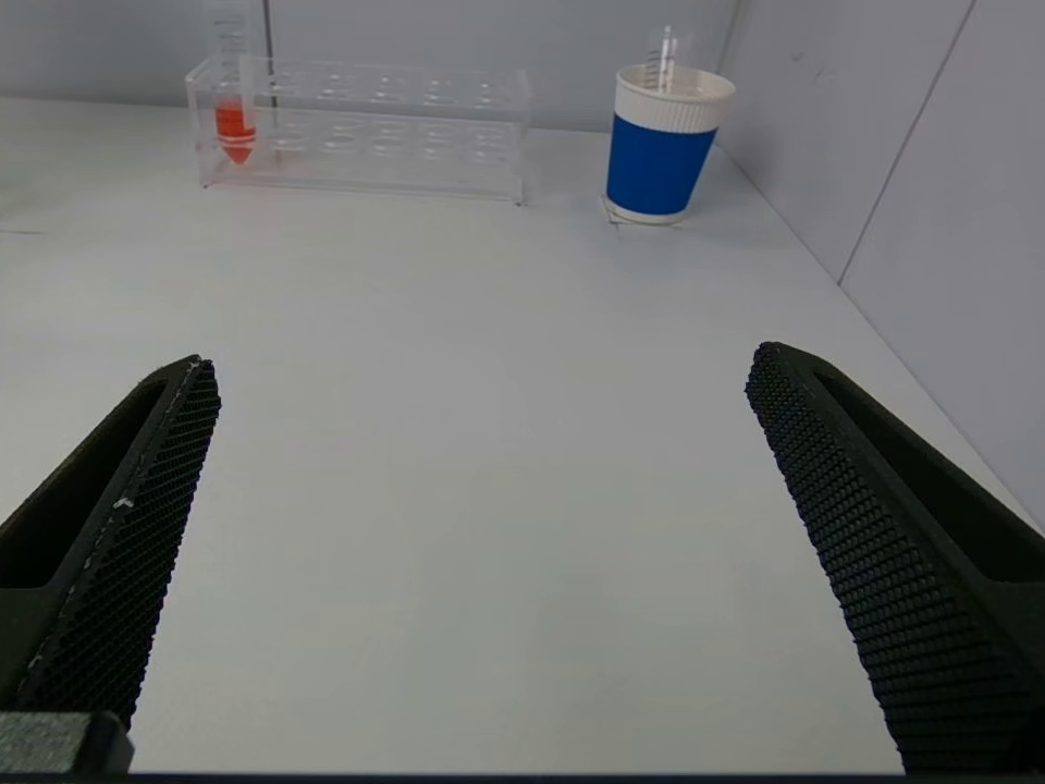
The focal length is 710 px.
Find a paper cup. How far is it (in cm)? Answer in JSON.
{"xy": [667, 121], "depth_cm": 44.9}
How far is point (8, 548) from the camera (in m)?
0.082
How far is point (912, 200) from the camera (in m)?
0.385
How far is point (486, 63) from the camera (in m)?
0.639
